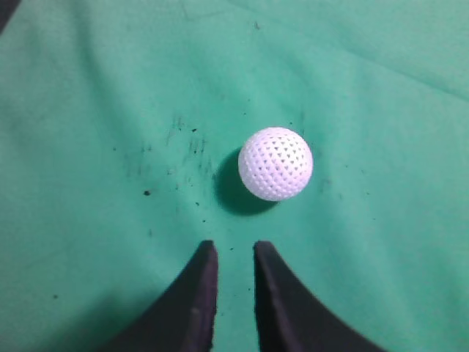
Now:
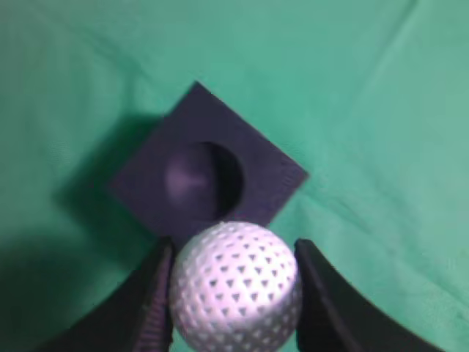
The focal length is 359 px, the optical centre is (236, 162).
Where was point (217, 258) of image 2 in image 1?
moved
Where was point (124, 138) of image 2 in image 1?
out of view
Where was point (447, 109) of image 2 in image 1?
out of view
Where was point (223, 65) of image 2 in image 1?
out of view
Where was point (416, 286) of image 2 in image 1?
[230, 27]
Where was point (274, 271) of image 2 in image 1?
moved
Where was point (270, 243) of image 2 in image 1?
moved
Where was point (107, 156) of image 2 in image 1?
out of view
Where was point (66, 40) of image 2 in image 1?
out of view
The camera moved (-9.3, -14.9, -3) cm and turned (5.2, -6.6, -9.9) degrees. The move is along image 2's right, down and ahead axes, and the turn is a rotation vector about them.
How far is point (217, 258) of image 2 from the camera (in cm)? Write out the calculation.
Match in image 1: it moved, so can't triangulate
Estimated depth ≈ 10.1 cm
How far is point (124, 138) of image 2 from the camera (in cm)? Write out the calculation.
Match in image 1: out of view, so can't triangulate
Estimated depth ≈ 29.8 cm
